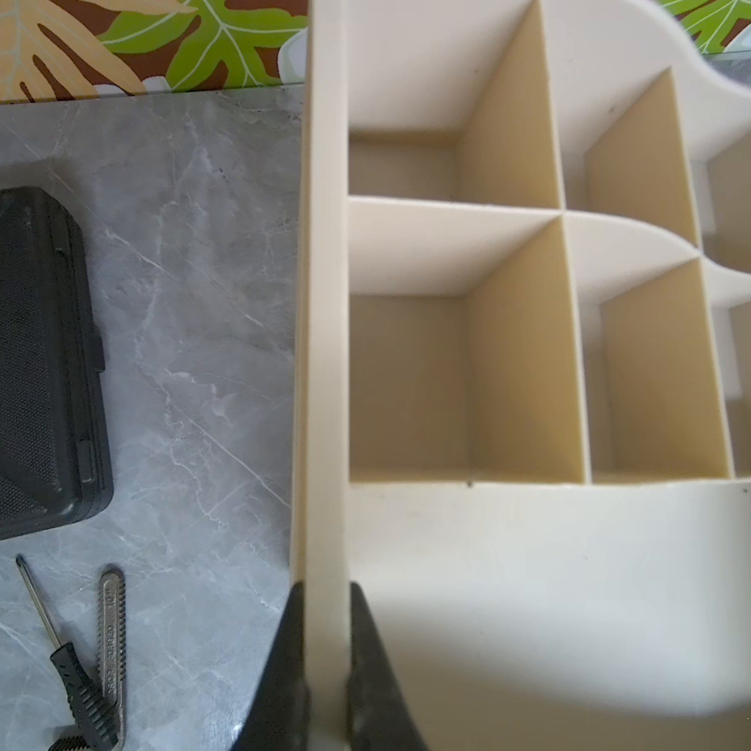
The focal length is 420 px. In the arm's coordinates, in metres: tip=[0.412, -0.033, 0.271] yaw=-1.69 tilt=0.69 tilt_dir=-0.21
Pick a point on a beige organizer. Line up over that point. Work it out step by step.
Beige organizer: pixel (598, 590)
Spot straight below the gripper: (300, 509)
Error right in the picture: about 0.107 m
Error up in the picture: about -0.012 m
Picture right, in the arm's axes = (cos(yaw), sin(yaw)) = (cos(-1.69), sin(-1.69)) = (-0.119, -0.993)
Picture up, in the arm's axes = (-sin(yaw), cos(yaw)) = (0.993, -0.119)
Move = error right * picture right + error up * picture up = 0.107 * (-0.119, -0.993) + (-0.012) * (0.993, -0.119) = (-0.025, -0.105) m
Target = tip + move = (0.412, -0.033) + (-0.025, -0.105) = (0.387, -0.138) m
Distance to move = sqrt((-0.025)^2 + (-0.105)^2) = 0.108 m
Lined up before moving (within 0.02 m)? 0.108 >= 0.02, so no
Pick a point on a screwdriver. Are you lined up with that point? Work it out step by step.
Screwdriver: pixel (89, 708)
Spot straight below the gripper: (300, 509)
Error right in the picture: about -0.146 m
Error up in the picture: about -0.122 m
Picture right, in the arm's axes = (cos(yaw), sin(yaw)) = (cos(-1.69), sin(-1.69)) = (-0.119, -0.993)
Picture up, in the arm's axes = (-sin(yaw), cos(yaw)) = (0.993, -0.119)
Move = error right * picture right + error up * picture up = -0.146 * (-0.119, -0.993) + (-0.122) * (0.993, -0.119) = (-0.104, 0.159) m
Target = tip + move = (0.412, -0.033) + (-0.104, 0.159) = (0.308, 0.126) m
Distance to move = sqrt((-0.104)^2 + 0.159^2) = 0.190 m
Lined up (within 0.02 m)? 0.190 >= 0.02, so no
